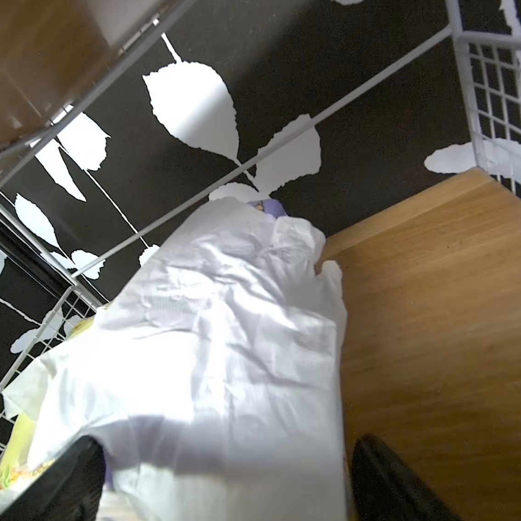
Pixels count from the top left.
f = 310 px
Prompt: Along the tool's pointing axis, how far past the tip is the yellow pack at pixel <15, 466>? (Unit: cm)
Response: 3.5 cm

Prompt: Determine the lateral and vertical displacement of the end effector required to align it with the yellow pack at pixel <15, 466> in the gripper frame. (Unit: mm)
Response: 107 mm left, 67 mm down

